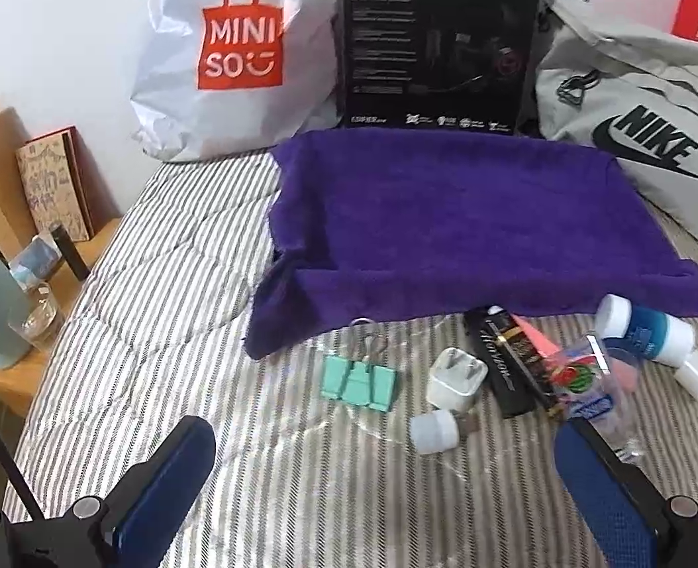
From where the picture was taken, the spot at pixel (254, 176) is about 16.3 in away.
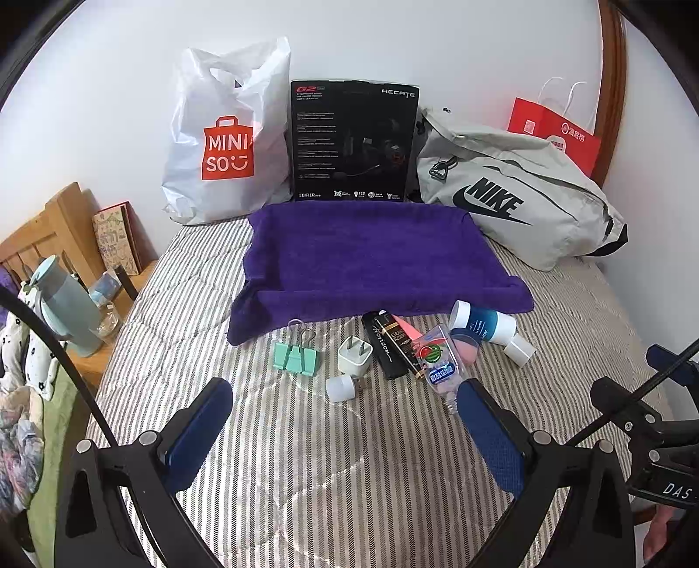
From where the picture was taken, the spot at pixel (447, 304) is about 11.5 in away.
